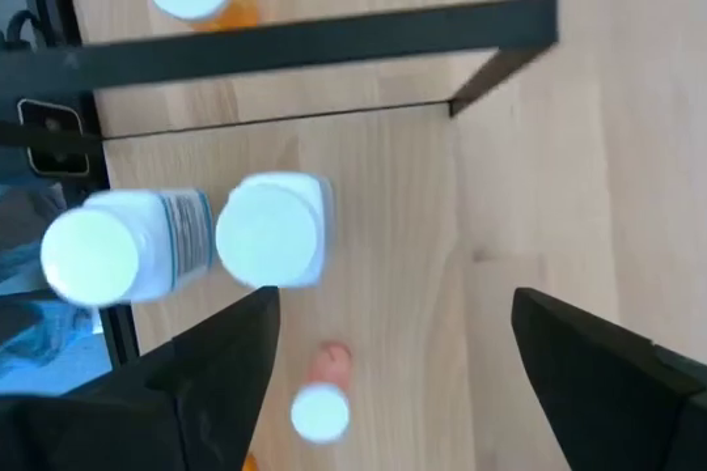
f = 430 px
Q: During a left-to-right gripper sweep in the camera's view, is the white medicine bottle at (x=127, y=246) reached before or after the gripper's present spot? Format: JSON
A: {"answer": "before"}
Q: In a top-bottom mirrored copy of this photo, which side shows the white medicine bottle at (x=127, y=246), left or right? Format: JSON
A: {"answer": "left"}
